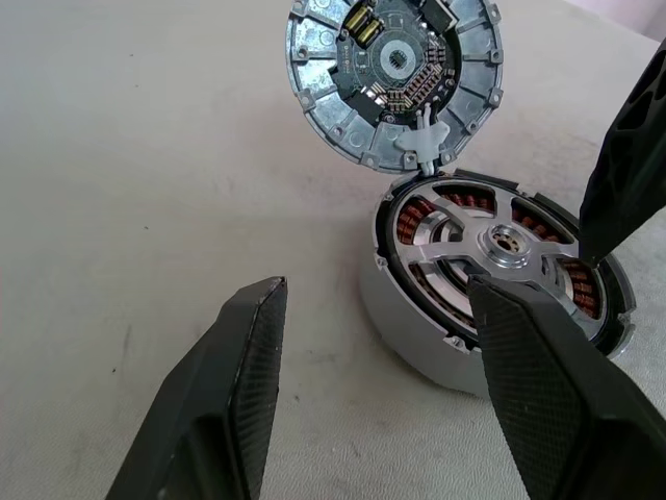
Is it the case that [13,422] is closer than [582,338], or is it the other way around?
[582,338]

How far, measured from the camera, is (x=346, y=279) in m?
0.165

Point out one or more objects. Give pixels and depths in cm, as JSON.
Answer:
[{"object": "lid", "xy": [392, 74], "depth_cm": 16.3}, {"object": "motor housing", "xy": [496, 244], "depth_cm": 14.4}]

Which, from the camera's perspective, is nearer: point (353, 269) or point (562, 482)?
point (562, 482)

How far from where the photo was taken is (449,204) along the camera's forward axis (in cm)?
15.7

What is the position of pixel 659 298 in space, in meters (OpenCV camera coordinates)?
(0.159, 0.023, 0.196)

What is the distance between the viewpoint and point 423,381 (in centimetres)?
14.0

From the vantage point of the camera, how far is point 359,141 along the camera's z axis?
16.1 centimetres

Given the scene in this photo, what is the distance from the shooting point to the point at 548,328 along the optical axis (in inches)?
2.75

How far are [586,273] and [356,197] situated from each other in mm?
104

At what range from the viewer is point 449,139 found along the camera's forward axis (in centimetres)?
16.9

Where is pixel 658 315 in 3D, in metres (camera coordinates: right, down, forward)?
(0.152, 0.030, 0.188)

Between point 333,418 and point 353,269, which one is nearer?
point 333,418

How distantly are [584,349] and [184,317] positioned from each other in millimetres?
120

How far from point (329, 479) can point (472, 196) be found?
0.392 feet

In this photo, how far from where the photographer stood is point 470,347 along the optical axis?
0.118 m

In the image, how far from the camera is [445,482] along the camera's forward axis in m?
0.121

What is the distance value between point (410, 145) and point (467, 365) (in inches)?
3.49
